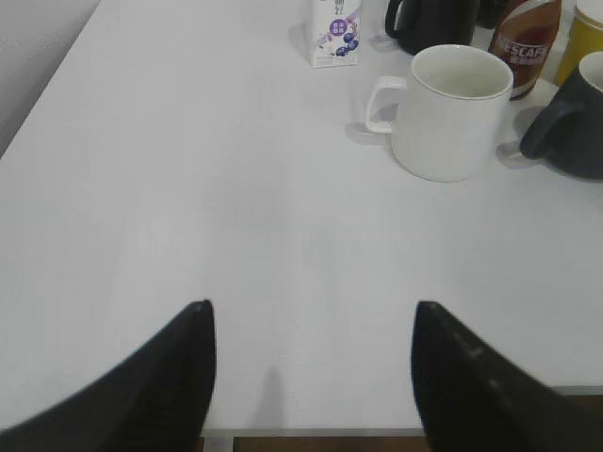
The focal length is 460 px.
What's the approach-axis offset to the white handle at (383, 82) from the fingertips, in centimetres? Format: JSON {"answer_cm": 31.2}
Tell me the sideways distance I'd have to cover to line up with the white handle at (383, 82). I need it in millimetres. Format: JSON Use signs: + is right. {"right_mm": 66}
